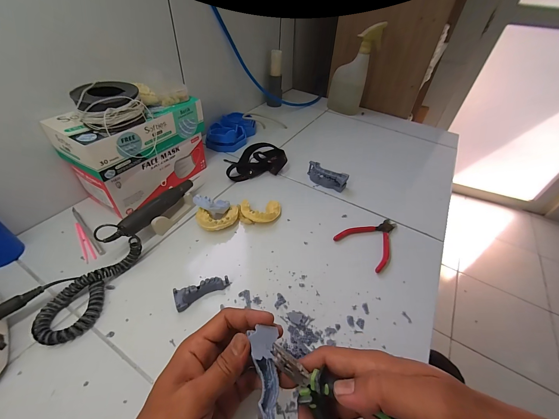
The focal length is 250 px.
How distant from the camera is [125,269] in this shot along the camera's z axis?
1.166ft

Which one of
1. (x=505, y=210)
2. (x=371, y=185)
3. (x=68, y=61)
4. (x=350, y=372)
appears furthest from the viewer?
(x=505, y=210)

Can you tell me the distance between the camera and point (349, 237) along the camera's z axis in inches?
16.65

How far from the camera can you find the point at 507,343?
1037 millimetres

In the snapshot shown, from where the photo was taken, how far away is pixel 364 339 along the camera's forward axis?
30.9 centimetres

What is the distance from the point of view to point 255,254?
0.391m

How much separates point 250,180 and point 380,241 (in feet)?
0.913

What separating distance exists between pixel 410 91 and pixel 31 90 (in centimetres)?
87.7

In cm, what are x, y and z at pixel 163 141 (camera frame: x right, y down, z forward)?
(-19.6, -11.5, 42.0)

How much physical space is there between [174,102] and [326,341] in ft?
1.454

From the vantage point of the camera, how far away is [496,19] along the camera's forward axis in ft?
3.406

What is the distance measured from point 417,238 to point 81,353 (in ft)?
1.611

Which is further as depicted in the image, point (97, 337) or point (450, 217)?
point (450, 217)

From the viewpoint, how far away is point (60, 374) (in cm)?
26.6

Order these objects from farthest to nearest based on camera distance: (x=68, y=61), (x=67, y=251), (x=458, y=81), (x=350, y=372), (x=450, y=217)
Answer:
(x=450, y=217) → (x=458, y=81) → (x=68, y=61) → (x=67, y=251) → (x=350, y=372)

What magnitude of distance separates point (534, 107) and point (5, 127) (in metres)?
1.914

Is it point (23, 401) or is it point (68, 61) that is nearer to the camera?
point (23, 401)

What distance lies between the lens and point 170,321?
0.312m

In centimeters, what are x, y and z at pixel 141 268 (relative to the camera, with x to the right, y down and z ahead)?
(-20.2, 8.6, 36.6)

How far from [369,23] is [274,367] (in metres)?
0.828

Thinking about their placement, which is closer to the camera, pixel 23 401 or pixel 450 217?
pixel 23 401

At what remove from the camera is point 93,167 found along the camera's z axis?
0.343 m

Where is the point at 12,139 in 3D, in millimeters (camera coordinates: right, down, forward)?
(-415, -110, 387)
